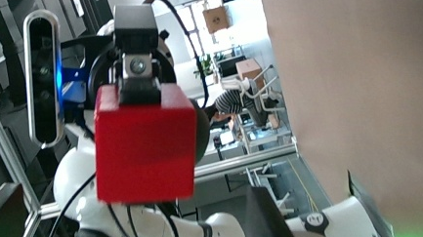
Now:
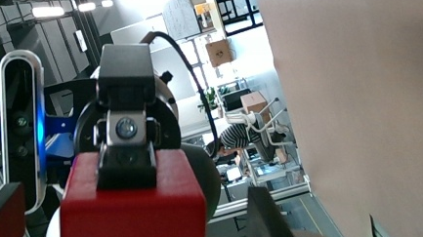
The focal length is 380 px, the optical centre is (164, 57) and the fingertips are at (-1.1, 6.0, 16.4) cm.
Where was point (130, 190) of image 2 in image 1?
[142, 105]
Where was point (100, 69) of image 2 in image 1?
[113, 23]
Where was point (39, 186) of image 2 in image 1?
[59, 125]
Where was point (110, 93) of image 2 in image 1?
[124, 40]
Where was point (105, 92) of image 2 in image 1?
[120, 40]
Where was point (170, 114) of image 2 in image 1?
[168, 63]
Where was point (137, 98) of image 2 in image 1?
[144, 45]
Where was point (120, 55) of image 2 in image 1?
[129, 12]
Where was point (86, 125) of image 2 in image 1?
[99, 71]
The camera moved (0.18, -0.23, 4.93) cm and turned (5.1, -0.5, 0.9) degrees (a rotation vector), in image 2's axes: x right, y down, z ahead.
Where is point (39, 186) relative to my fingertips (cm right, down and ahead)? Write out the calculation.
Match in image 1: (59, 125)
Lens distortion: small
Corrected for the turn = (59, 125) rotated by (-5.1, 0.5, -0.9) degrees = (62, 162)
Disparity in y = 162 - 186 = -24 px
Pixels from centre = 162 - 57 = 105 px
Depth = (focal length × move down - pixels from centre × move ahead) / disparity = (380 × (-0.23) - 105 × 4.93) / (-24) = (-87.4 - 517.65) / (-24) = -605.05 / (-24) = 25.2 cm
Right of the camera ≈ -8.4 cm
Down from the camera ≈ 8.7 cm
From the fingertips = (right, down, depth) - fingertips = (-8.4, 8.7, 25.2) - (-1.1, 6.0, 16.4) = (-7.3, 2.7, 8.8) cm
If I closed now, would that point be between the fingertips? no
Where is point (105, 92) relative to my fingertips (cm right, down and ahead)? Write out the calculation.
Match in image 1: (120, 40)
Lens distortion: small
Corrected for the turn = (120, 40) rotated by (-5.1, 0.5, -0.9) degrees = (123, 75)
Disparity in x = 123 - 105 = 18 px
Pixels from centre = 123 - 164 = -41 px
Depth = (focal length × move right - pixels from centre × move ahead) / disparity = (380 × 0.18 - (-41) × 4.93) / 18 = (68.4 - (-202.13)) / 18 = 270.53 / 18 = 15.0 cm
Right of the camera = (x - centre x) × depth / focal length = (105 - 164) × 15.0 / 380 = -2.3 cm
Down from the camera = (y - centre y) × depth / focal length = (92 - 57) × 15.0 / 380 = 1.4 cm
From the fingertips = (right, down, depth) - fingertips = (-2.3, 1.4, 15.0) - (-1.1, 6.0, 16.4) = (-1.2, -4.6, -1.4) cm
If I closed now, would that point be between the fingertips? no
